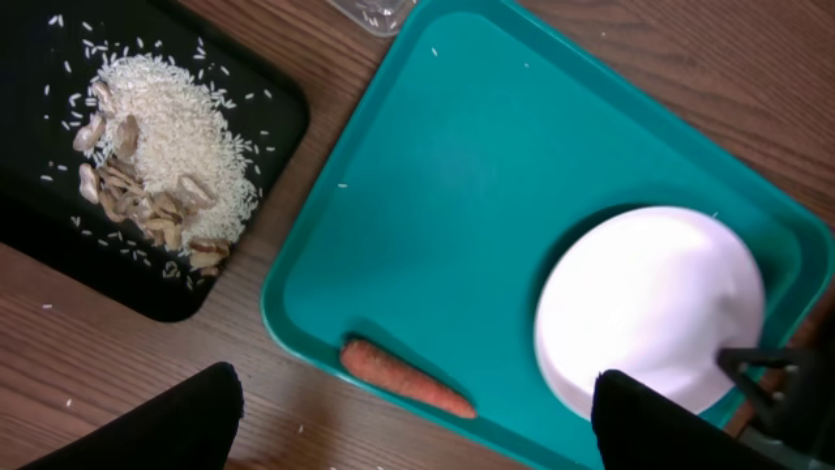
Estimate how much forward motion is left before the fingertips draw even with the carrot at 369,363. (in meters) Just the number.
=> 0.171
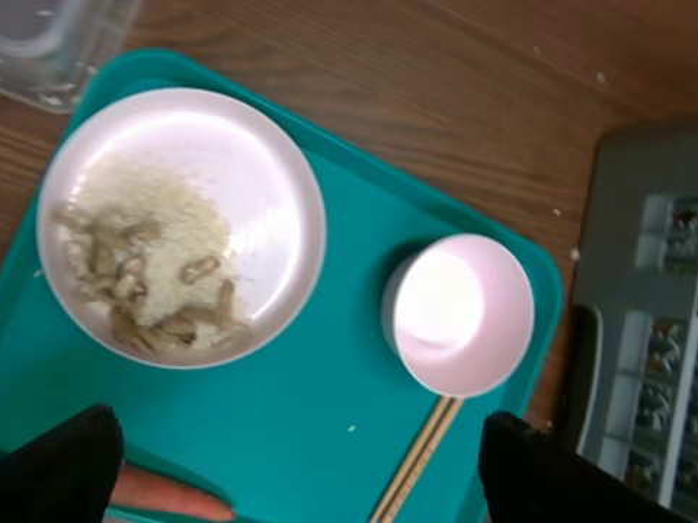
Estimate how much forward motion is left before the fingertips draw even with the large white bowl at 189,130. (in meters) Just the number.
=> 0.260
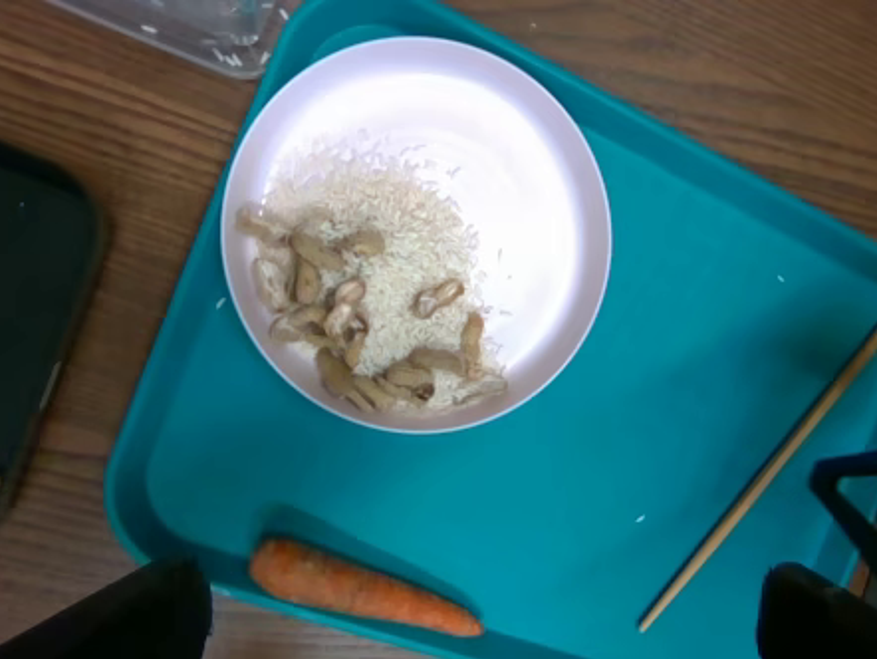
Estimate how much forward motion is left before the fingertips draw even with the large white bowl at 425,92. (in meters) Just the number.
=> 0.264
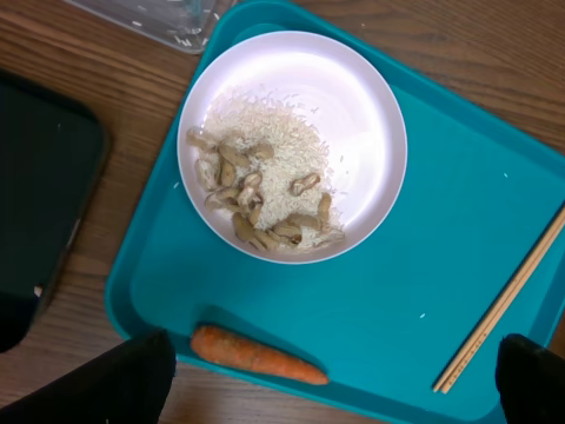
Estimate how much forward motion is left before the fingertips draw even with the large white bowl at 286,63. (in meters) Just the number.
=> 0.263
